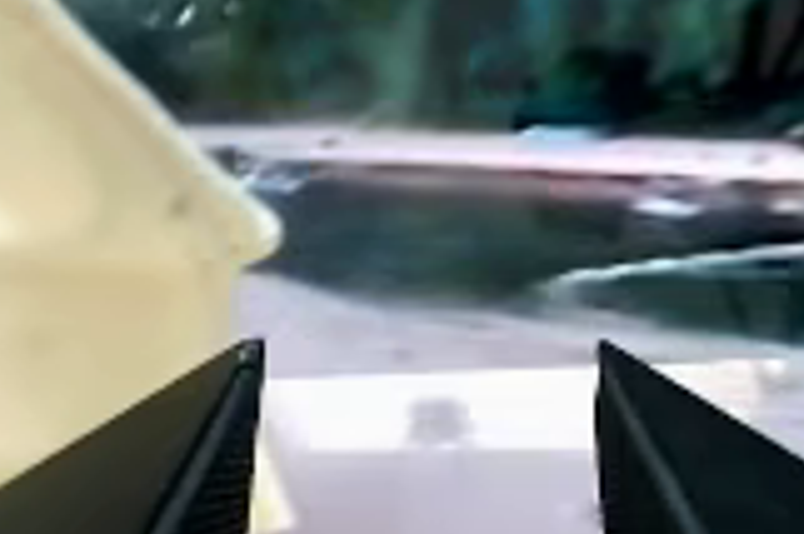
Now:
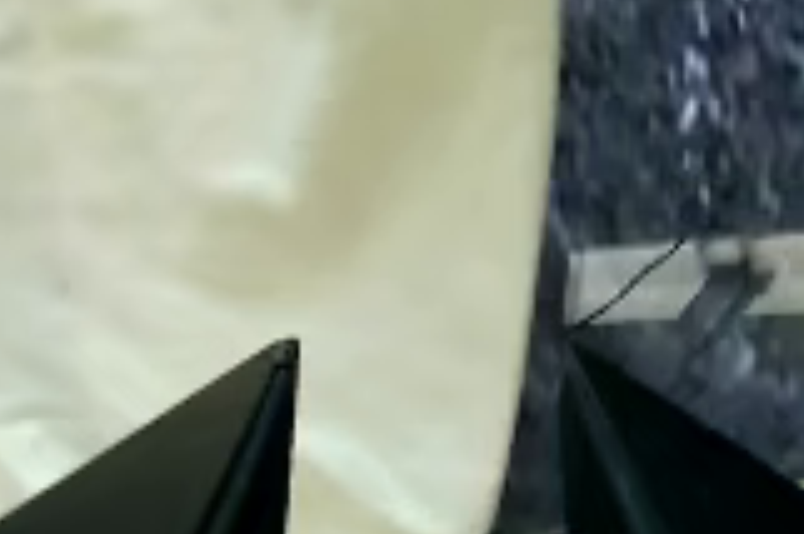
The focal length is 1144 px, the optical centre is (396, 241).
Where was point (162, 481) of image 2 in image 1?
on the gripper
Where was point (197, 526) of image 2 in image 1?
on the gripper
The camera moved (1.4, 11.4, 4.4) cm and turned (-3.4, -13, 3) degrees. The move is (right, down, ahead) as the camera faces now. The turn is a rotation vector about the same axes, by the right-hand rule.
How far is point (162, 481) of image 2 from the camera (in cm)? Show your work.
Same point in image 1: it moves with the camera, so can't triangulate
Depth by eye ≈ 11.9 cm
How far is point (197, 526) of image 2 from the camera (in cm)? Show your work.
Same point in image 1: it moves with the camera, so can't triangulate
Depth by eye ≈ 11.7 cm
